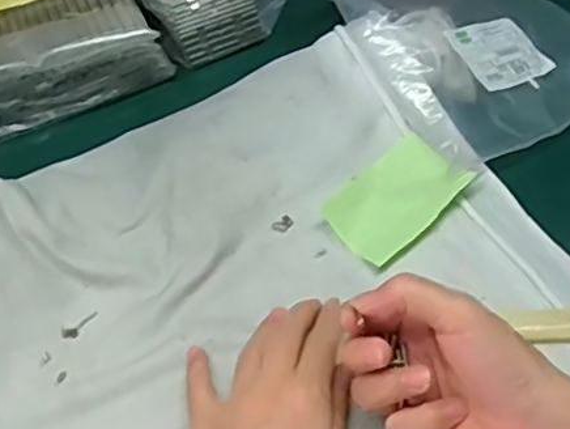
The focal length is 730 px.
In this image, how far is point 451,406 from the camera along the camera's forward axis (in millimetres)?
354

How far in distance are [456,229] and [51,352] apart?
266 millimetres

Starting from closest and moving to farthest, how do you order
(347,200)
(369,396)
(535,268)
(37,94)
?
(369,396), (535,268), (347,200), (37,94)

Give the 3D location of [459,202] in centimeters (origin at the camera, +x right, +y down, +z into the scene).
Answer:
(11.8, -0.8, 49.2)

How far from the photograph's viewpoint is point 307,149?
523 millimetres

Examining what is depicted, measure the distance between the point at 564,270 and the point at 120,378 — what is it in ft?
0.902

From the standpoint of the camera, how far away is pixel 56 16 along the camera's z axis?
1.901 ft

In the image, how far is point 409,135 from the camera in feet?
1.697

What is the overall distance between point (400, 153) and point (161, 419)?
9.32 inches

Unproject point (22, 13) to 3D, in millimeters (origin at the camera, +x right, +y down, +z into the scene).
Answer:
(-207, -158, 586)

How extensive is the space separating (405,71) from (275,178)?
0.408 ft

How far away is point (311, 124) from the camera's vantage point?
52.8cm

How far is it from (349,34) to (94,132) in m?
0.227

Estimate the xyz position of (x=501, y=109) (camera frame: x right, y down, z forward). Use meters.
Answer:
(0.158, -0.077, 0.528)

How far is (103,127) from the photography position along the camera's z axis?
2.006 feet

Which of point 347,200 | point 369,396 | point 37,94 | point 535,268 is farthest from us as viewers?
point 37,94

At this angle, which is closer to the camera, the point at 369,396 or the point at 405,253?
the point at 369,396

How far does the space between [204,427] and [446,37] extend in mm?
334

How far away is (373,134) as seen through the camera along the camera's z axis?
523 mm

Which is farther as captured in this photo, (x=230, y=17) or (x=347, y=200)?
(x=230, y=17)

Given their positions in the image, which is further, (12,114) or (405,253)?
(12,114)

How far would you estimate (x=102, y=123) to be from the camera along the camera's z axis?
2.000ft

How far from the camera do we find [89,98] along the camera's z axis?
0.595 meters
